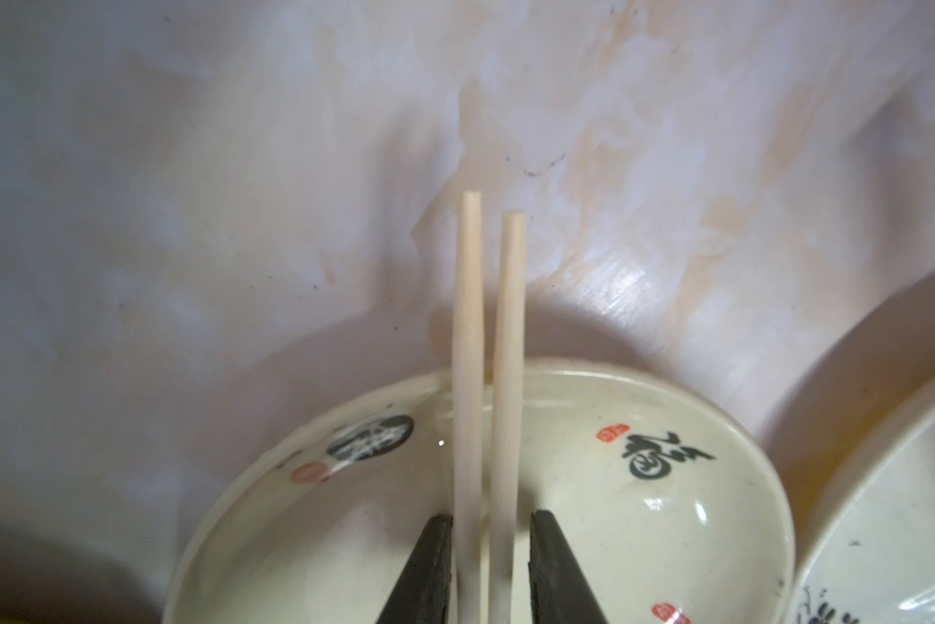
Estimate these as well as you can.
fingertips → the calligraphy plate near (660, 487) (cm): 5
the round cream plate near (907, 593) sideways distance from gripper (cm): right 15
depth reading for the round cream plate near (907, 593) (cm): 13
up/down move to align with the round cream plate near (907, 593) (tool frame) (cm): down 5
